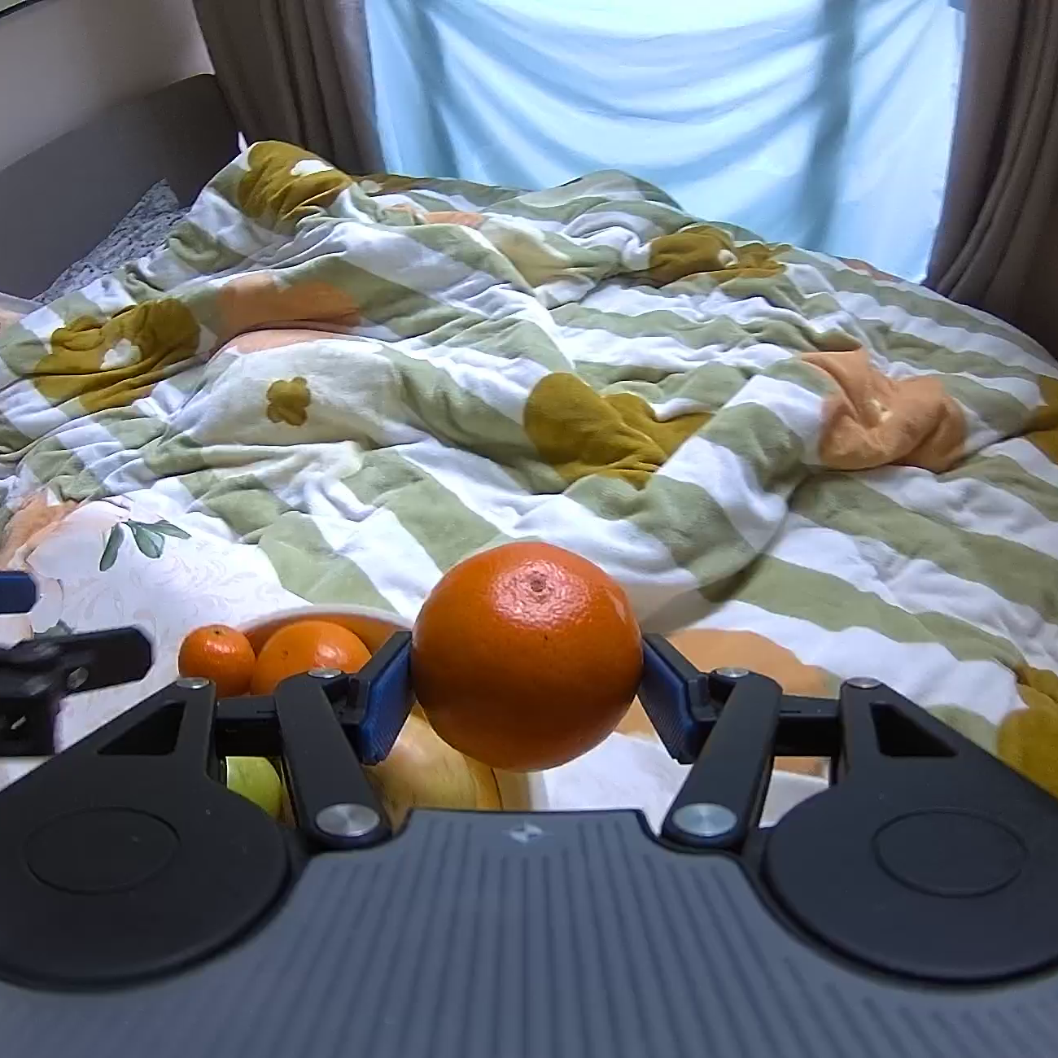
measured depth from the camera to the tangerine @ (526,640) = 11 cm
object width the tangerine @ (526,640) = 5 cm
